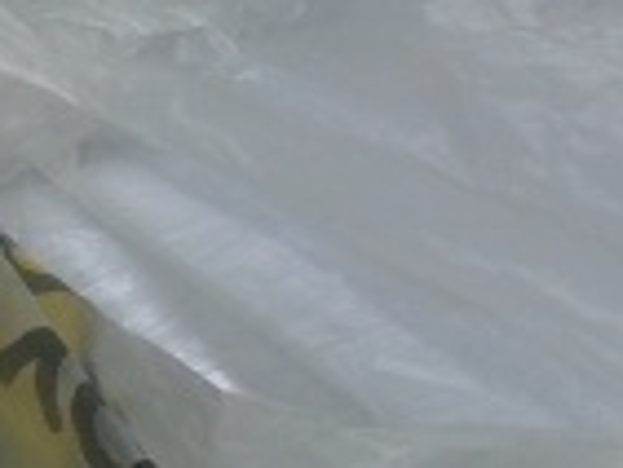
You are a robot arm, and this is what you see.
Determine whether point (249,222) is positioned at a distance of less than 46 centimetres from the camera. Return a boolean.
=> True
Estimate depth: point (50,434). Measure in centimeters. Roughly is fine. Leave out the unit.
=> 15
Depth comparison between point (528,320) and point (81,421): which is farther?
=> point (528,320)
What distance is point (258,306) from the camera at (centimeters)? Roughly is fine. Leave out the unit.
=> 27
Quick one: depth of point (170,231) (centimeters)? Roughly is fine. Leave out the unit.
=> 30
